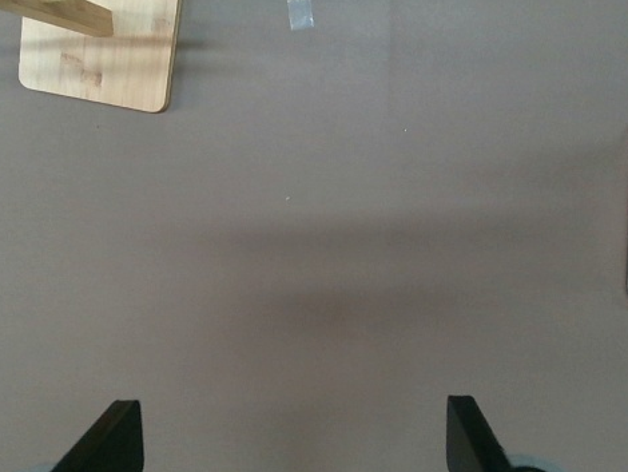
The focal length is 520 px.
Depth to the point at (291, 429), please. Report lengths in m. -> 0.626 m
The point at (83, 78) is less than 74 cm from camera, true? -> yes
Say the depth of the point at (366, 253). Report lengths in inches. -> 22.5 in
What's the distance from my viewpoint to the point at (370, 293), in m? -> 0.581 m
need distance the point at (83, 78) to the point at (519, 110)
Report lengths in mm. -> 458 mm
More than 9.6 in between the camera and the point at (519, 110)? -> yes
